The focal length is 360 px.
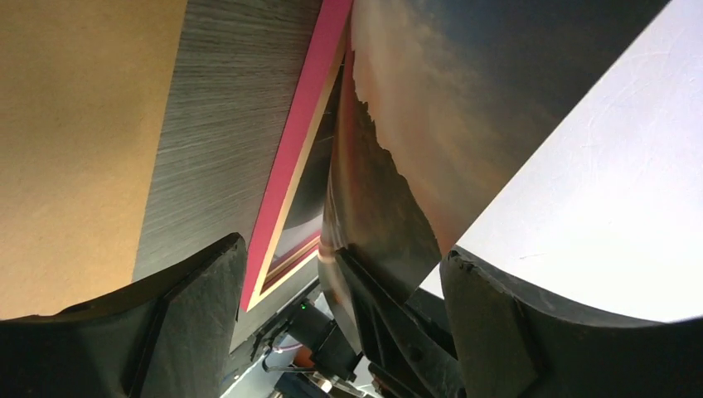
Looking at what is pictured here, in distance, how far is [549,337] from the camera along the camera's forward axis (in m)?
0.068

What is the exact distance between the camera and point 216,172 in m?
0.230

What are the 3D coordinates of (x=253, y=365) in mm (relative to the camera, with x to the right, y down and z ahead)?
(-161, 272, 585)

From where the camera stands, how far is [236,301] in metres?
0.133

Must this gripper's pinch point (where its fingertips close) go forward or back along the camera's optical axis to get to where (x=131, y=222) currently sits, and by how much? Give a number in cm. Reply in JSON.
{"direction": "forward", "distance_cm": 3.5}

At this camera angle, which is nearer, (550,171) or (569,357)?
(569,357)

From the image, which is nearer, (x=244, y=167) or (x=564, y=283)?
(x=244, y=167)

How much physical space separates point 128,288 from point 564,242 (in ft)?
2.491

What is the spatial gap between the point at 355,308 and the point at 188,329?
162 mm

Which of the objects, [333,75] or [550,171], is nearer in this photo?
[333,75]

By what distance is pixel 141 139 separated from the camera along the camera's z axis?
16.2cm

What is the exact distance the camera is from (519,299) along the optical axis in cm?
8.1

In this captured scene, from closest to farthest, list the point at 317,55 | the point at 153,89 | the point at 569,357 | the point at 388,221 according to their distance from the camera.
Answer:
the point at 569,357
the point at 153,89
the point at 388,221
the point at 317,55

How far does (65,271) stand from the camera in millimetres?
166

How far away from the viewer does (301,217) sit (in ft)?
1.310

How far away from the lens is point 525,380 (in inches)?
3.03

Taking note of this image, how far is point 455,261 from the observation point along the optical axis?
0.128 m

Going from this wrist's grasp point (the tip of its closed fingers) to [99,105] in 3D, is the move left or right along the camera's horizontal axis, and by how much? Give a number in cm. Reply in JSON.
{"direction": "left", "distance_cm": 9.4}

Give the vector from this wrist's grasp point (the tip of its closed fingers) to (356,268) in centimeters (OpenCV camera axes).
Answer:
(0.6, 2.5, 7.7)

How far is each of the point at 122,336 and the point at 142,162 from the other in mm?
127

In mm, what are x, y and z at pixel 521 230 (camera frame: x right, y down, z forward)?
(340, 60, 712)

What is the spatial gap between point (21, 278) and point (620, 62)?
0.743m

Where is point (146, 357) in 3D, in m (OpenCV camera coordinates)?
(-0.042, 0.033, 0.073)

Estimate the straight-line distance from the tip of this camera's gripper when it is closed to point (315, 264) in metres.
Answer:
0.450

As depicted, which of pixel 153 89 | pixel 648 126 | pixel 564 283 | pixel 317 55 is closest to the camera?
pixel 153 89

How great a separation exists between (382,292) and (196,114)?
145mm

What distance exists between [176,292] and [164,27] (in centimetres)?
11.2
